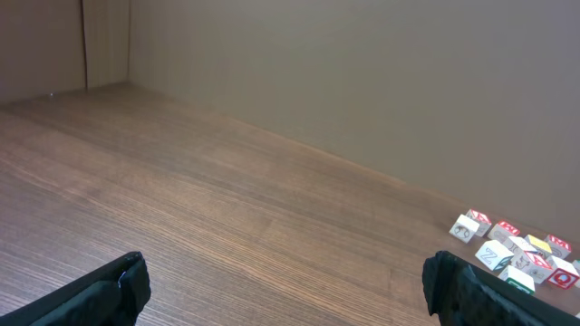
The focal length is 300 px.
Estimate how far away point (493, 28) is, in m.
0.47
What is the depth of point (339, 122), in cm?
60.5
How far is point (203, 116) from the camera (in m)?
0.63
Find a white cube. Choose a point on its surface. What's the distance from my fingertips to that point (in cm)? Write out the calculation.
Where the fingertips would meet: pixel (288, 267), depth: about 9.5 cm
White cube: pixel (494, 254), depth: about 42.2 cm
Ahead = object depth - fingertip depth = 42.2 - 9.5 = 32.7 cm
Right of the fingertips: about 29.5 cm
Down from the fingertips: about 9.9 cm
Total distance = sqrt(ahead^2 + right^2 + down^2) = sqrt(32.7^2 + 29.5^2 + 9.9^2) = 45.1 cm
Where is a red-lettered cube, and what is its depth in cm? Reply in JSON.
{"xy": [565, 276], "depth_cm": 42.7}
